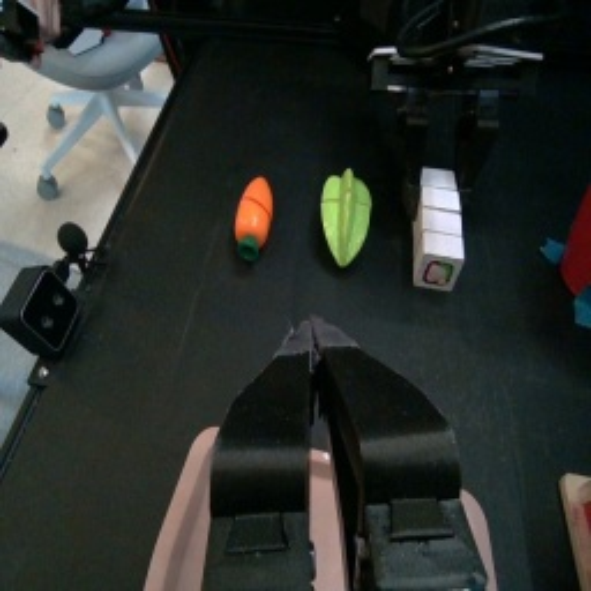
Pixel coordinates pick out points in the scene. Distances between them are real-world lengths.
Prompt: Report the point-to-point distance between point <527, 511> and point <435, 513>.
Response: Approx. 234 millimetres.

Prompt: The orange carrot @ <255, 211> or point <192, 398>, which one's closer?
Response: Point <192, 398>.

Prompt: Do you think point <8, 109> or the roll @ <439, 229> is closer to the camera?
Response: The roll @ <439, 229>.

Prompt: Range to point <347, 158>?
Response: Approx. 428 millimetres.

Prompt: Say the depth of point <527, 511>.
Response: Approx. 249 millimetres.

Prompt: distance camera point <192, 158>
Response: Approx. 430 millimetres.

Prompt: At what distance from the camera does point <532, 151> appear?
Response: Approx. 434 millimetres.

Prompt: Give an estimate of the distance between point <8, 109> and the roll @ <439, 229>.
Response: Approx. 1998 millimetres.

